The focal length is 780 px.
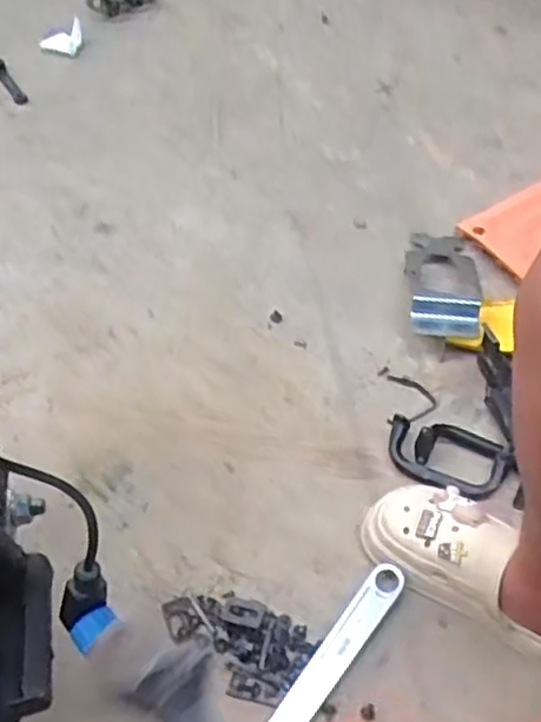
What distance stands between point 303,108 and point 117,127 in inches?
12.14

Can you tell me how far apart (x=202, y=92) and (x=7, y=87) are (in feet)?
1.086

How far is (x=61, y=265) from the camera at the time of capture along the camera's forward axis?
1.112 metres

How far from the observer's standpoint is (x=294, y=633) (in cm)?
78.9

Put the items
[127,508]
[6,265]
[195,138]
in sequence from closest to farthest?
1. [127,508]
2. [6,265]
3. [195,138]

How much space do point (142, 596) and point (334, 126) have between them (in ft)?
2.752

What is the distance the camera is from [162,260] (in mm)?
1127

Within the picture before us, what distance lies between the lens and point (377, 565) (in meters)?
0.818

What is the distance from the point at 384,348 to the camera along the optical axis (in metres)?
1.036

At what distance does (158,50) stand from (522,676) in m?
1.224

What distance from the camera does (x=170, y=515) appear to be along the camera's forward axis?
874mm

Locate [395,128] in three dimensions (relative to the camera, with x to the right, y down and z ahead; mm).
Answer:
(211, -390, 1317)

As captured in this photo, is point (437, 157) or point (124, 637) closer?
point (124, 637)

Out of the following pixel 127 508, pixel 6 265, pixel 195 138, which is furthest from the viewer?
pixel 195 138

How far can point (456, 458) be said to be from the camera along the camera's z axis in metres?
0.946

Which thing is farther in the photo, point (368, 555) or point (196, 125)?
point (196, 125)

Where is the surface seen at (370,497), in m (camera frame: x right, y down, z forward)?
(0.116, 0.159, 0.890)

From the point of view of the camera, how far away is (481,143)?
1.327 m

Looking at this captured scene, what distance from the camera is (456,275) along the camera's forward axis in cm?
111.5

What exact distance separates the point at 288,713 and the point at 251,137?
0.897m

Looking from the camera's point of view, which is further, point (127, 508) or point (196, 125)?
point (196, 125)

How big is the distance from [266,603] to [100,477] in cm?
25.4

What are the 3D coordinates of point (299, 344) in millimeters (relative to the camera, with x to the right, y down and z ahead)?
(39, -21, 1027)
